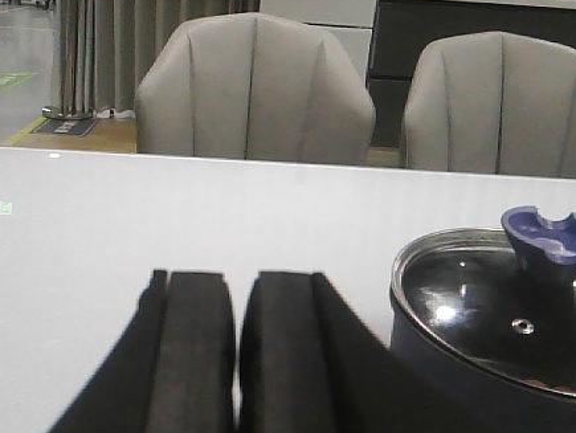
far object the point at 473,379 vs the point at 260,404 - the point at 473,379
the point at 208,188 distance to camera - 79.3 centimetres
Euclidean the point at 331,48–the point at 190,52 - 29.6 centimetres
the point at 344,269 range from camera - 62.4 centimetres
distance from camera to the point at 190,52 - 130.0 centimetres
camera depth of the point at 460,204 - 83.0 centimetres
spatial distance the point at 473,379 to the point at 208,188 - 49.9 centimetres
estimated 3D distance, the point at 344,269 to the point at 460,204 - 26.9 centimetres
